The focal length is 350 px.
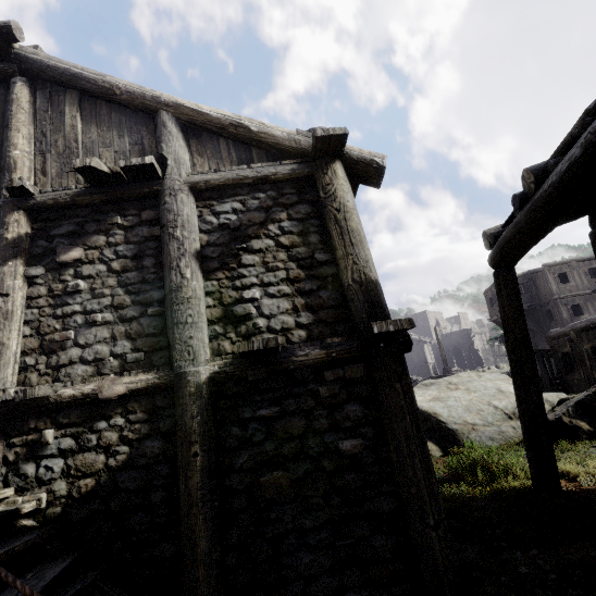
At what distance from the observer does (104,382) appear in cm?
436

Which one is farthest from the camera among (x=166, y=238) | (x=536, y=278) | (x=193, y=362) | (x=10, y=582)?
(x=536, y=278)

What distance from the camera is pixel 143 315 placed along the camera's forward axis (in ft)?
15.5

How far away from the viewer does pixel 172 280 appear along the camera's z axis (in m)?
4.70

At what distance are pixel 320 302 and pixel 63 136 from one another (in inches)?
196

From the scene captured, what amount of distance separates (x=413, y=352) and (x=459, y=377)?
1375 inches

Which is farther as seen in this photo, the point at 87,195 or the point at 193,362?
the point at 87,195

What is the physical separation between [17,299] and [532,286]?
3522cm

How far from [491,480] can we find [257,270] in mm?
6899

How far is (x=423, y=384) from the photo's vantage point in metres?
13.9

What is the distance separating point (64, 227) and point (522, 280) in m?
34.7

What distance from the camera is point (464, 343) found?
5617 centimetres

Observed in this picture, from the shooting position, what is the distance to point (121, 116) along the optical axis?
227 inches

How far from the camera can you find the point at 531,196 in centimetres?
546

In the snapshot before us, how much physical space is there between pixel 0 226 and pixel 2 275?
2.55ft

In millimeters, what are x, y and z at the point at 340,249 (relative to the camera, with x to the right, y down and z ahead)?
(609, -688, 4890)

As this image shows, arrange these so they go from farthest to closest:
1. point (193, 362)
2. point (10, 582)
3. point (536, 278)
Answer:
point (536, 278)
point (193, 362)
point (10, 582)

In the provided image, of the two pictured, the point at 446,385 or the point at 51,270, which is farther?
the point at 446,385

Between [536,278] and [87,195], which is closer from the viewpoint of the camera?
[87,195]

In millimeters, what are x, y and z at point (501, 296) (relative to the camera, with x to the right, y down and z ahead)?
(4123, -40, 6980)

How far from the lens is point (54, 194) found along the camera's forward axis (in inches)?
202

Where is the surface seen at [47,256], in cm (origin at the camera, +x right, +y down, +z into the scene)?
(-358, -60, 501)

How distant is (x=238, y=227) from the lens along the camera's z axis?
506 centimetres
